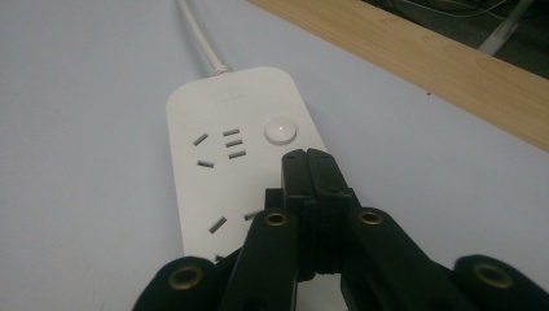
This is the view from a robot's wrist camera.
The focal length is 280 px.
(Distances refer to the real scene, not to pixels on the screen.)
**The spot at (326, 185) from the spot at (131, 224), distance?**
Approximately 0.113 meters.

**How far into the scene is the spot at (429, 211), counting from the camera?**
Estimated at 0.146 meters.

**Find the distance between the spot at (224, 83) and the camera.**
Roughly 0.150 meters from the viewpoint.

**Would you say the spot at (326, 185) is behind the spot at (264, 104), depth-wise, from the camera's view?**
no

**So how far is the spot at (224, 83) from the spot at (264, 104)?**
Just about 0.026 meters.

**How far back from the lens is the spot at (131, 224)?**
Somewhere near 0.143 meters.

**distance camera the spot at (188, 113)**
About 0.140 meters from the camera.

